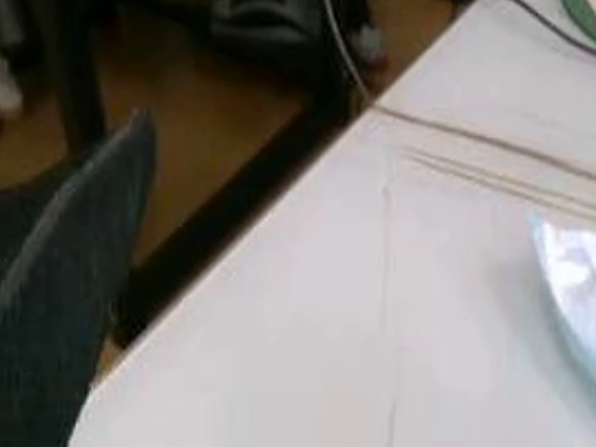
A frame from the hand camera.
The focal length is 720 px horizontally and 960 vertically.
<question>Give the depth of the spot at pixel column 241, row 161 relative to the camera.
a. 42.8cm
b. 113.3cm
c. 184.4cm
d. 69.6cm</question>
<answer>c</answer>
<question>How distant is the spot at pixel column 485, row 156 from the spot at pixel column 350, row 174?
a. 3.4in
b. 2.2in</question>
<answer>a</answer>
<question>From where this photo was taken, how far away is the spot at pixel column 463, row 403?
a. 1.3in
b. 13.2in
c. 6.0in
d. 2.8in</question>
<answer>b</answer>
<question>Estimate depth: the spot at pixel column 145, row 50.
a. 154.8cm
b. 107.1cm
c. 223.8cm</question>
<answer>c</answer>
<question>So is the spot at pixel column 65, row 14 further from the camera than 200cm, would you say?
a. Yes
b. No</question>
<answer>b</answer>
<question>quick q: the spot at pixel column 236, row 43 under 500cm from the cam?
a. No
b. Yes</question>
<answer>b</answer>
